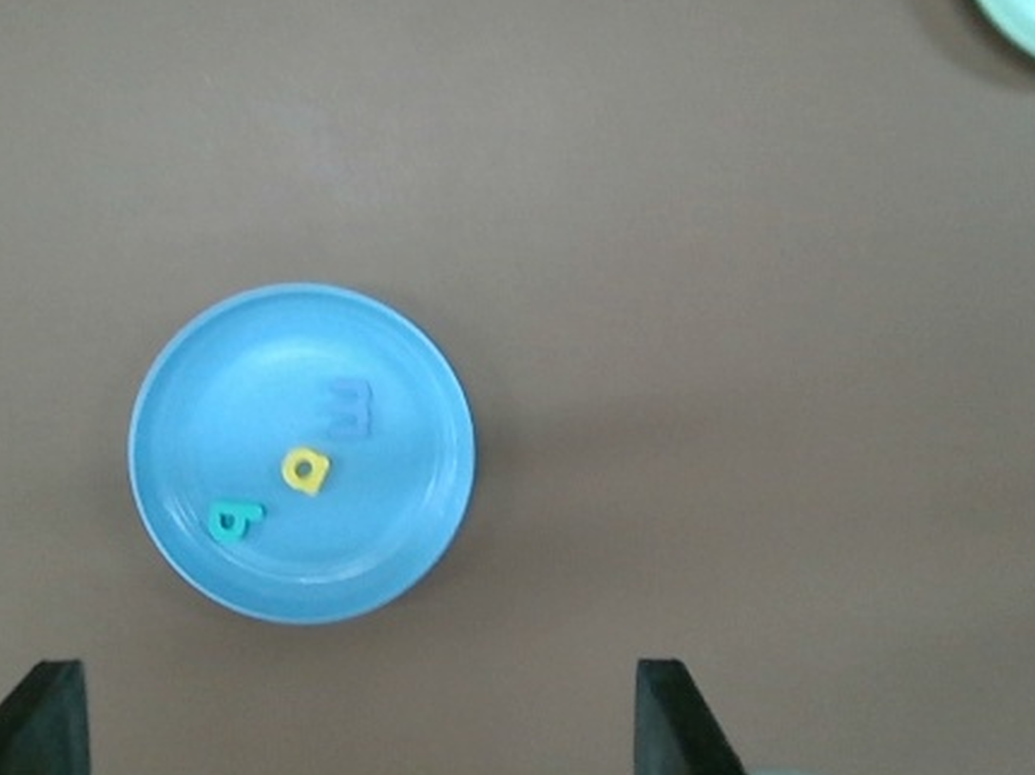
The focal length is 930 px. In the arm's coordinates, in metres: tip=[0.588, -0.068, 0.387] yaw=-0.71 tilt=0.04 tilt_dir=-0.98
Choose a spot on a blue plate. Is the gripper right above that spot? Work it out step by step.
Blue plate: at (202, 416)
Spot straight below the gripper: (379, 370)
Error right in the image ≈ -0.104 m
Error up in the image ≈ -0.023 m
Image right, in the arm's axes = (cos(yaw), sin(yaw)) = (cos(-0.71), sin(-0.71)) = (0.758, -0.652)
Image up, in the arm's axes = (-sin(yaw), cos(yaw)) = (0.652, 0.758)
Move = error right × image right + error up × image up = -0.104 × (0.758, -0.652) + (-0.023) × (0.652, 0.758) = (-0.094, 0.050) m
Goal = tip + move = (0.588, -0.068) + (-0.094, 0.050) = (0.494, -0.018) m
Length of the move = √((-0.094)² + 0.050²) = 0.106 m
Lined up (within 0.02 m)? 0.106 ≥ 0.02, so no
